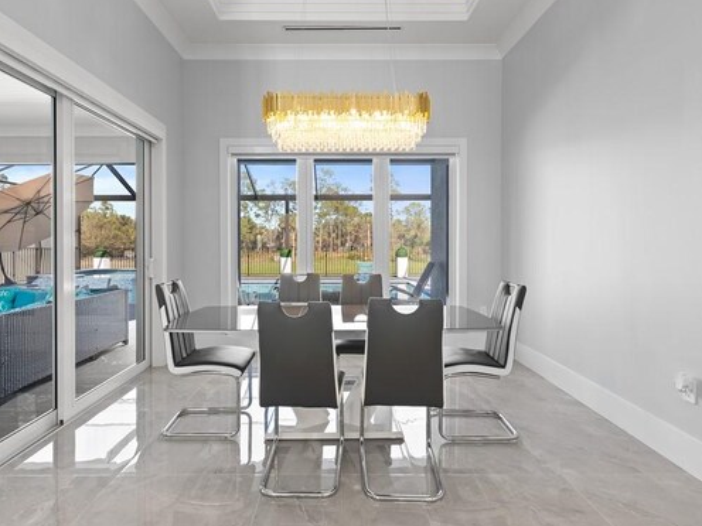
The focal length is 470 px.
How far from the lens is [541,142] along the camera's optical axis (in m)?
4.15

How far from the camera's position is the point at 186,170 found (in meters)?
4.98

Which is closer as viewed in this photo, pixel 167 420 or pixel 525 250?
pixel 167 420

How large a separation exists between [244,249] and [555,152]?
3265mm

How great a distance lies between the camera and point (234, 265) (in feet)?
17.0

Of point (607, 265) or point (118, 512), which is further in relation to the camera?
point (607, 265)

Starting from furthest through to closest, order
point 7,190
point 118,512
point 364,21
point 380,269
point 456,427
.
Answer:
point 380,269, point 364,21, point 456,427, point 7,190, point 118,512

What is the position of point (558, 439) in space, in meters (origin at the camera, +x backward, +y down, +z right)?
(-2.90, 1.05, 1.24)

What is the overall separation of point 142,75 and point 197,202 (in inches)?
58.4

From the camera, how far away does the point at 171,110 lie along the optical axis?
4581 mm

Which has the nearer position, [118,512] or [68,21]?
[118,512]

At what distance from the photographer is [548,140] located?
13.2 ft

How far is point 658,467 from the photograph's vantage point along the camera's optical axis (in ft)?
8.38

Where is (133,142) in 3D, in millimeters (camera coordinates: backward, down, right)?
(-4022, -1055, -1893)

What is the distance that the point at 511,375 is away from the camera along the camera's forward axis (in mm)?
4243

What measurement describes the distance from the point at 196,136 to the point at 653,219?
4.20m

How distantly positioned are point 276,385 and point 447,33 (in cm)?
396

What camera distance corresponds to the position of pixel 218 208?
5.02m

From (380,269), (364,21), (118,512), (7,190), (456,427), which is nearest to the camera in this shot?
(118,512)

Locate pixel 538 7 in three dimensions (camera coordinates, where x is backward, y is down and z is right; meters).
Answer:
(-4.06, -2.21, 1.62)

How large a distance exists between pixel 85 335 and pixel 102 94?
67.3 inches

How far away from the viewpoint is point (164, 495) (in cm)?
220

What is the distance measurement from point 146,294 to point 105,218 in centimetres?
98
